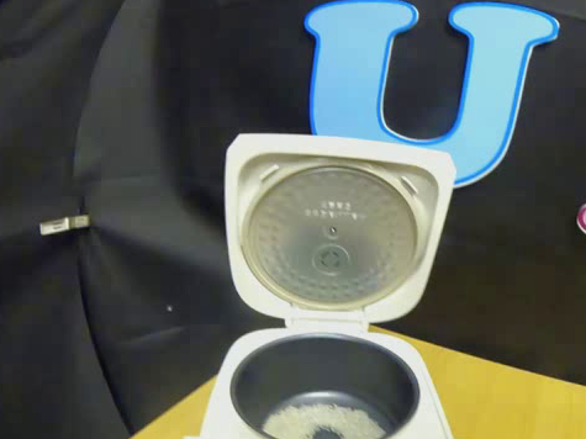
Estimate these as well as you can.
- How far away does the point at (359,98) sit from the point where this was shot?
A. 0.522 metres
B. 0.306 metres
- A
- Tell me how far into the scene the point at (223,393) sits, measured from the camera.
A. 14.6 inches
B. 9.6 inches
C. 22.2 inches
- A
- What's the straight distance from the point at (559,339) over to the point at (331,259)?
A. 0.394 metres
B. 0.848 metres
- A
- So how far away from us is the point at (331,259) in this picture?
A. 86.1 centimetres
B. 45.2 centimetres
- B
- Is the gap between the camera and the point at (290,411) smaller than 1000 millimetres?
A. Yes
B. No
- A
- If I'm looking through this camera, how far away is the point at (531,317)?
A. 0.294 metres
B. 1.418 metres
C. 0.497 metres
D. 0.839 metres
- C
